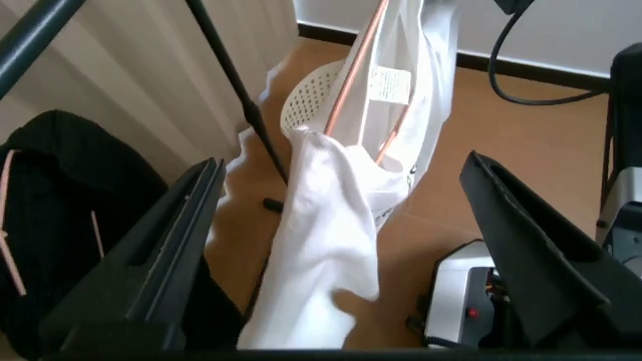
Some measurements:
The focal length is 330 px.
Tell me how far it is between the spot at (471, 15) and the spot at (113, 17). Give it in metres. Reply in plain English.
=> Straight-line distance, the spot at (471, 15) to the spot at (113, 17): 1.19 m.
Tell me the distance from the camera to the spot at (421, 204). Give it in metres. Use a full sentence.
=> The photo places the spot at (421, 204) at a depth of 1.29 m.
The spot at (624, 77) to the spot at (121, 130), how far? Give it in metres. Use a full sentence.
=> The vector from the spot at (624, 77) to the spot at (121, 130) has a length of 0.97 m.
